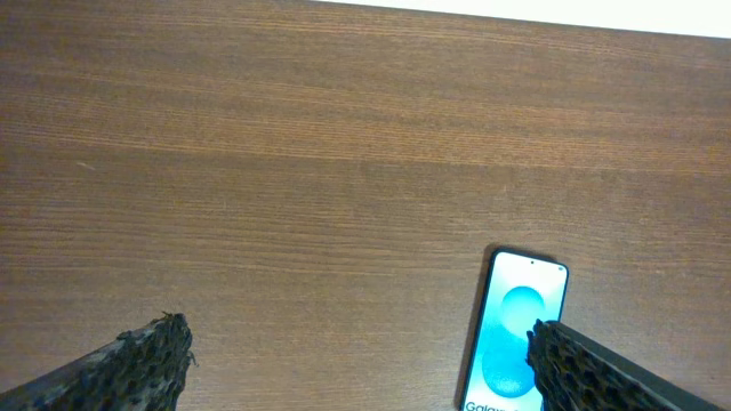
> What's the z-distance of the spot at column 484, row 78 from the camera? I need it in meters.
The camera is 0.364 meters from the spot at column 484, row 78.
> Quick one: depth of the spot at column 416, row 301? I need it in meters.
It's about 0.343 meters away.
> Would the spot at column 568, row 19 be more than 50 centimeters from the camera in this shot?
no
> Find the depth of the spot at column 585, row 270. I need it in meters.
Roughly 0.364 meters.
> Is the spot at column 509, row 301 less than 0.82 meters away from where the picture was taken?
yes
